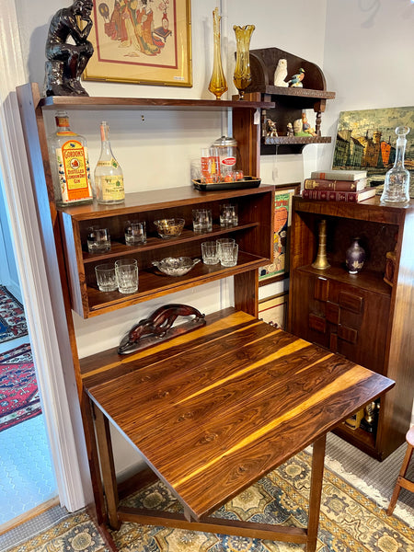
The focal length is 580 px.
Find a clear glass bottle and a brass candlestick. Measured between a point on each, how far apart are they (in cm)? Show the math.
Clear glass bottle: pixel (69, 165), depth ≈ 167.8 cm
Brass candlestick: pixel (322, 248), depth ≈ 244.8 cm
Difference across the image ≈ 90.8 cm
Depth difference = 244.8 - 167.8 = 77.0 cm
Straight-line distance = √(difference across the image² + depth difference²) = √(90.8² + 77.0²) = 119.1 cm
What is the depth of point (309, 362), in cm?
190.6
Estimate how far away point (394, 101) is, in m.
2.223
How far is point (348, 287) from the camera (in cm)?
229.1
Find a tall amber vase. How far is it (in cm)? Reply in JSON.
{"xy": [217, 60], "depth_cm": 193.7}
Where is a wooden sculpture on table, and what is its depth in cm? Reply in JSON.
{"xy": [160, 327], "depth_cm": 203.7}
